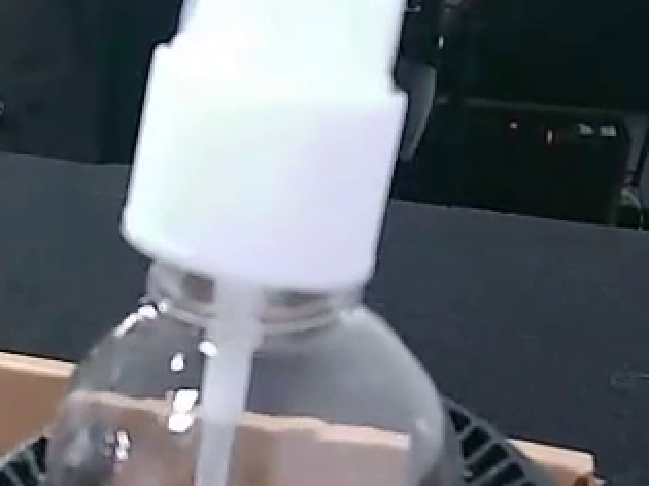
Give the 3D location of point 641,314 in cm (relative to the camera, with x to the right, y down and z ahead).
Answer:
(9.1, 2.1, 28.1)

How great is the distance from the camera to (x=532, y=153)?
5.718ft

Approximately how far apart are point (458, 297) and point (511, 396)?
49 millimetres

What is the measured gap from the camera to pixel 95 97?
56.5cm

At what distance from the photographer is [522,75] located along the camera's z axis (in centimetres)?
175.7

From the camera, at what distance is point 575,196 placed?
1.774 metres

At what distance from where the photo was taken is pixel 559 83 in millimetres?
1750

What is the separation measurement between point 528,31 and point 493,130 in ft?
0.594

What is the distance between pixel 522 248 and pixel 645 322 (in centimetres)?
5.1

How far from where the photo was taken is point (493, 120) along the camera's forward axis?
1.730 m

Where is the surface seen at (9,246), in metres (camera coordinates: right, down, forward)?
(-0.108, 0.001, 0.311)

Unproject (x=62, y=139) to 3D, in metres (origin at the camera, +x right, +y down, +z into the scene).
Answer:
(-0.162, -0.065, 0.569)

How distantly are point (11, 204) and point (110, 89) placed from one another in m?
0.246

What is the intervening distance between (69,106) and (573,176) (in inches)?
52.61

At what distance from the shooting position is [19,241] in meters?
0.313

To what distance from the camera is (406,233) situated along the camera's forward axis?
324 millimetres

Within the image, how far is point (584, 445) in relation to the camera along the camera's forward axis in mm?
228
